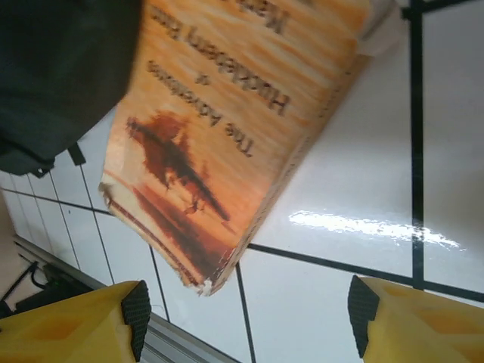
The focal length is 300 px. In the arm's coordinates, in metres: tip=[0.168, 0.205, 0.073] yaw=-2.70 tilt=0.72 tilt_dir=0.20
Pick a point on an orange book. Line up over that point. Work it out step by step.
Orange book: at (239, 81)
Spot straight below the gripper: (332, 229)
Gap right in the picture ≈ -0.035 m
Gap up in the picture ≈ 0.064 m
Picture right, in the arm's axes = (cos(yaw), sin(yaw)) = (cos(-2.70), sin(-2.70)) = (-0.904, -0.427)
Picture up, in the arm's axes = (-sin(yaw), cos(yaw)) = (0.427, -0.904)
Move = gap right × picture right + gap up × picture up = -0.035 × (-0.904, -0.427) + 0.064 × (0.427, -0.904) = (0.059, -0.043) m
Target = tip + move = (0.168, 0.205) + (0.059, -0.043) = (0.227, 0.162) m
Length of the move = √(0.059² + (-0.043)²) = 0.073 m
Already lined up (within 0.02 m)? 0.073 ≥ 0.02, so no
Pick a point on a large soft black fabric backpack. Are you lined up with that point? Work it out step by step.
Large soft black fabric backpack: at (68, 51)
Spot straight below the gripper: (332, 229)
Gap right in the picture ≈ -0.115 m
Gap up in the picture ≈ 0.081 m
Picture right, in the arm's axes = (cos(yaw), sin(yaw)) = (cos(-2.70), sin(-2.70)) = (-0.904, -0.427)
Picture up, in the arm's axes = (-sin(yaw), cos(yaw)) = (0.427, -0.904)
Move = gap right × picture right + gap up × picture up = -0.115 × (-0.904, -0.427) + 0.081 × (0.427, -0.904) = (0.139, -0.024) m
Target = tip + move = (0.168, 0.205) + (0.139, -0.024) = (0.307, 0.181) m
Length of the move = √(0.139² + (-0.024)²) = 0.141 m
Lined up (within 0.02 m)? 0.141 ≥ 0.02, so no
